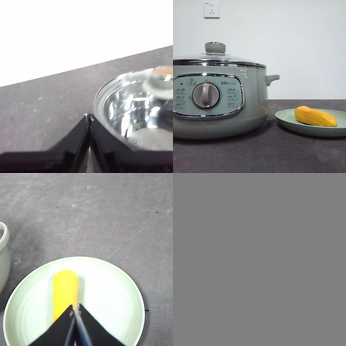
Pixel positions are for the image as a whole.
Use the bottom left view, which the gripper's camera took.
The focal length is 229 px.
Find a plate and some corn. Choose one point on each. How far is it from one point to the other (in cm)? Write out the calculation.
Plate: at (117, 297), depth ≈ 35.4 cm
Corn: at (64, 292), depth ≈ 33.1 cm
Difference in the image plane ≈ 8.1 cm
Depth difference = 35.4 - 33.1 = 2.3 cm
Distance = √(difference in the image plane² + depth difference²) = √(8.1² + 2.3²) = 8.4 cm
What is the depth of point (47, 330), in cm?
9.7
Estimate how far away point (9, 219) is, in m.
0.539
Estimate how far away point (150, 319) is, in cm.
33.1
